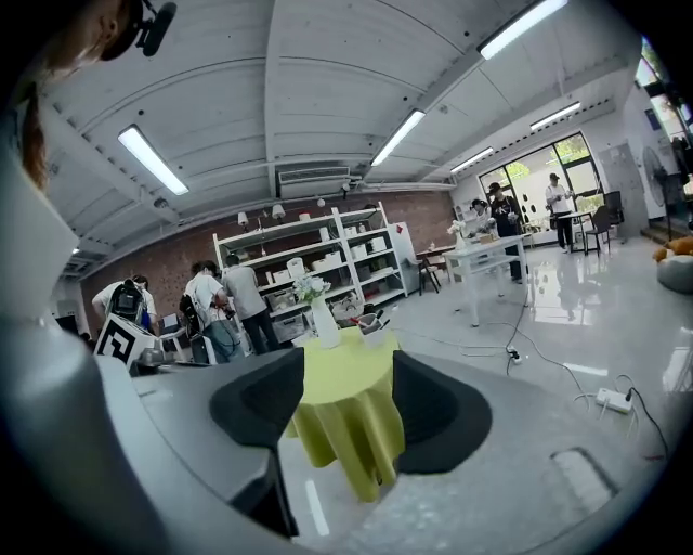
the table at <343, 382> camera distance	0.43 m
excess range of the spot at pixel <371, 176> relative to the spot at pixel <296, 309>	1.06 m
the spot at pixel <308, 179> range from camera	2.45 m
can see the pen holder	YES
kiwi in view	NO
